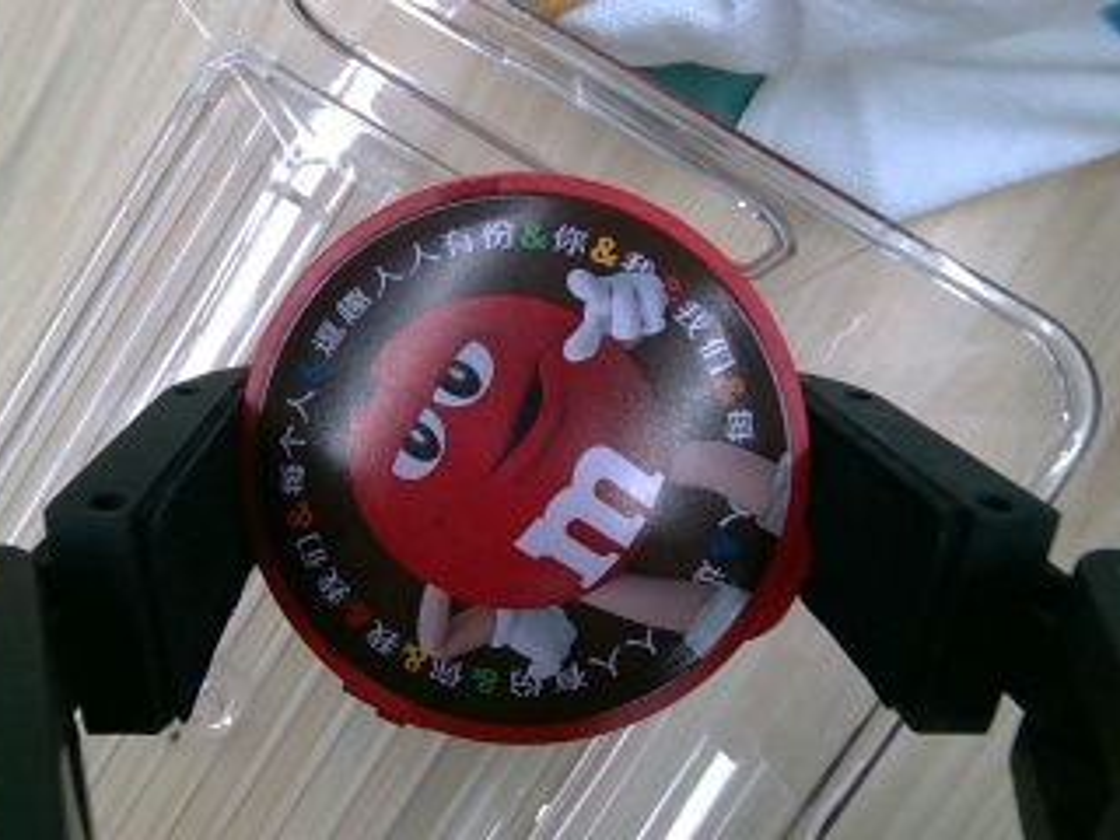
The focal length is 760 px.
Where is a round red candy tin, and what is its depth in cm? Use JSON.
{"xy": [523, 414], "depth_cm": 7.7}
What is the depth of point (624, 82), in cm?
15.8
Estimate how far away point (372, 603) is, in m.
0.079
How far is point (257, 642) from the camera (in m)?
0.169
